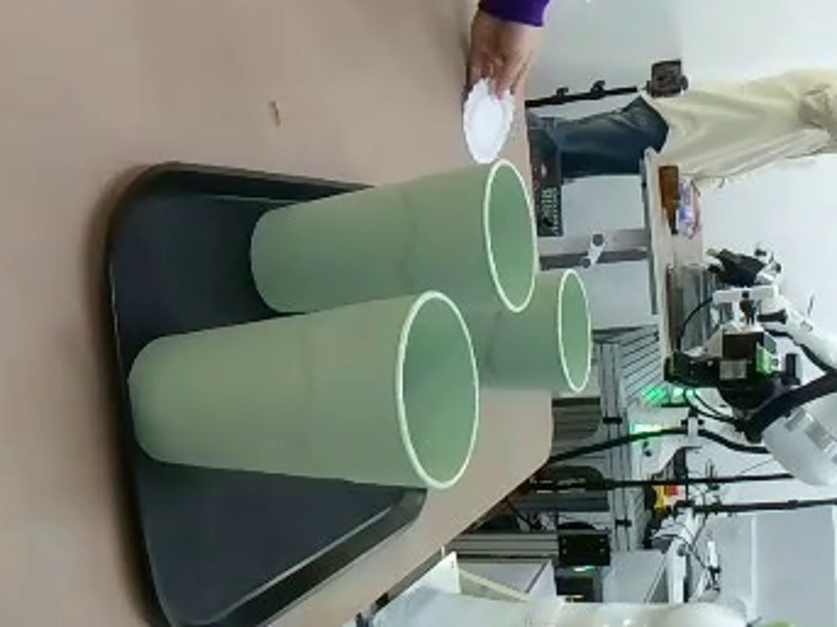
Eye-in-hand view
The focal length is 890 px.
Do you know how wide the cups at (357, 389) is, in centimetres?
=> Around 7.1 centimetres, I'd say.
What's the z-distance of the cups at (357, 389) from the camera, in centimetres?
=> About 35.3 centimetres.
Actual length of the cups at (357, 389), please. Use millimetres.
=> close to 171 millimetres
